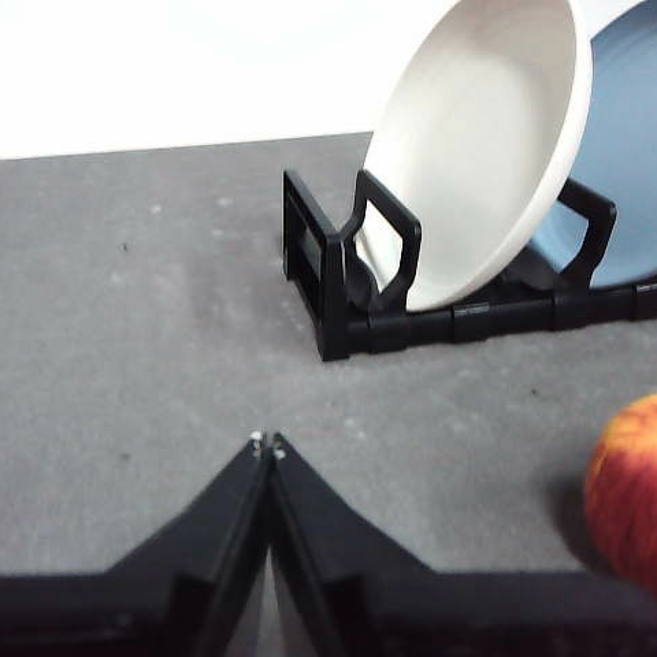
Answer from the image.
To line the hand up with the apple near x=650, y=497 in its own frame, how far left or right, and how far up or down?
13.1 centimeters right / 5.7 centimeters down.
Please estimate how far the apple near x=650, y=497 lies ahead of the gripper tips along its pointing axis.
Around 6.5 centimeters.
